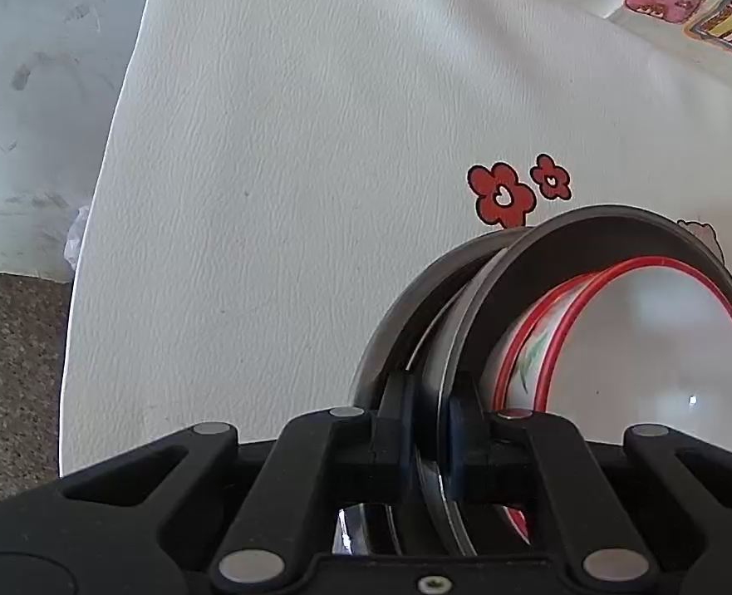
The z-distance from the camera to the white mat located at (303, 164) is 22cm.
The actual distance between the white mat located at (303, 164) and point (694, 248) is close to 13cm.
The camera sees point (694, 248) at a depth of 16cm.
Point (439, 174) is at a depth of 24cm.
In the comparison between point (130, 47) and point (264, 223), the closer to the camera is point (264, 223).
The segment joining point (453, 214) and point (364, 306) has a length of 5cm.
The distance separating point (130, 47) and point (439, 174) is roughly 23cm.
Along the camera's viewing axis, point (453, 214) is 23cm out.
